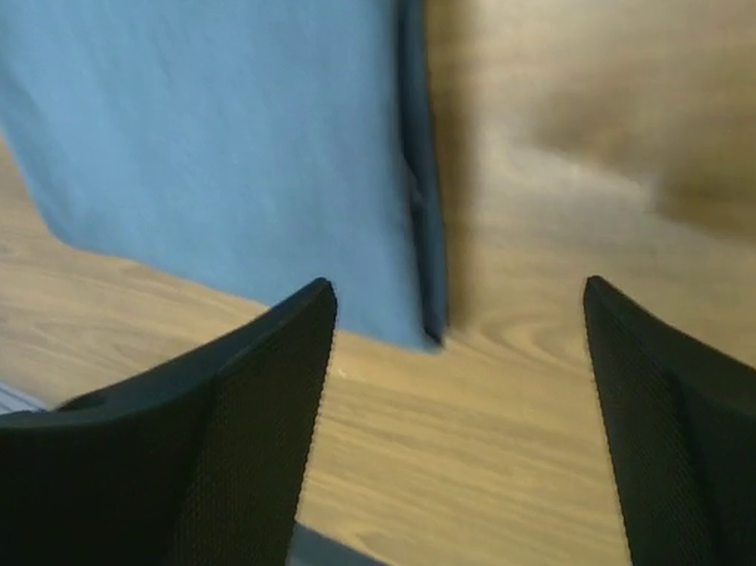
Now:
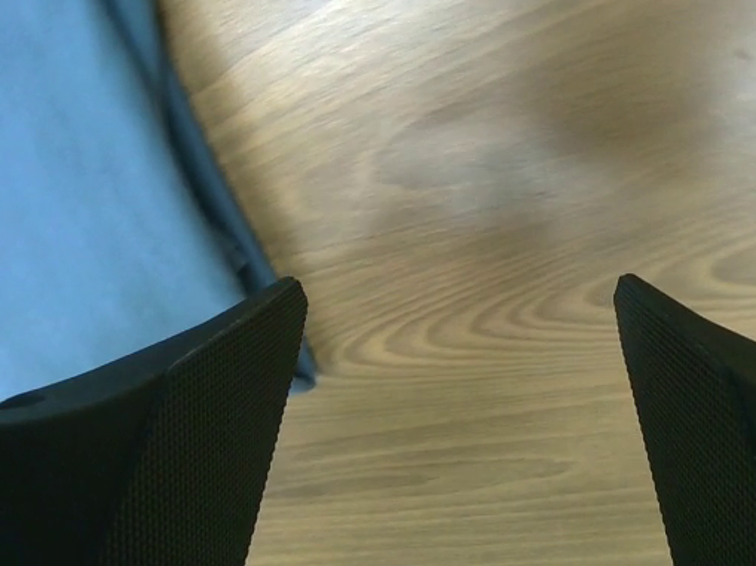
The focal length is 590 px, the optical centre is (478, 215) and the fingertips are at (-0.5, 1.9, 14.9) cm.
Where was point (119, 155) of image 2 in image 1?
[339, 49]
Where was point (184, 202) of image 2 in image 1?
[388, 124]
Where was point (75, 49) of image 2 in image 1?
out of view
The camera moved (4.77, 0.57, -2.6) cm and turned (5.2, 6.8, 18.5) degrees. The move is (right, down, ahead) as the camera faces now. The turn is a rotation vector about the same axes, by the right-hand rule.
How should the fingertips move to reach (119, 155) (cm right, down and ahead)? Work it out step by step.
In image 1: (339, 49)
Lens distortion: small
Without the rotation = (339, 49) rotated by (-5.2, -6.8, -18.5) degrees = (228, 164)
Disparity in x = 228 - 119 = 109 px
Pixels from centre = 228 - 478 = -250 px
Depth = (focal length · move right - pixels from centre · move ahead) / disparity = (590 · 4.77 - (-250) · (-2.6)) / 109 = (2814.3 - 650) / 109 = 2164.3 / 109 = 19.9 cm
Right of the camera ≈ -12.3 cm
Down from the camera ≈ -2.0 cm
From the fingertips = (right, down, depth) - fingertips = (-12.3, -2.0, 19.9) - (-0.5, 1.9, 14.9) = (-11.8, -3.9, 5.0) cm
Between the fingers? no
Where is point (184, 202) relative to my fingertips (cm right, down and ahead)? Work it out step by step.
In image 1: (388, 124)
Lens distortion: small
Without the rotation = (388, 124) rotated by (-5.2, -6.8, -18.5) degrees = (300, 221)
Disparity in x = 300 - 184 = 116 px
Pixels from centre = 300 - 478 = -178 px
Depth = (focal length · move right - pixels from centre · move ahead) / disparity = (590 · 4.77 - (-178) · (-2.6)) / 116 = (2814.3 - 462.8) / 116 = 2351.5 / 116 = 20.3 cm
Right of the camera = (x - centre x) · depth / focal length = (184 - 478) · 20.3 / 590 = -10.1 cm
Down from the camera = (y - centre y) · depth / focal length = (202 - 215) · 20.3 / 590 = -0.4 cm
From the fingertips = (right, down, depth) - fingertips = (-10.1, -0.4, 20.3) - (-0.5, 1.9, 14.9) = (-9.6, -2.3, 5.4) cm
Between the fingers? no
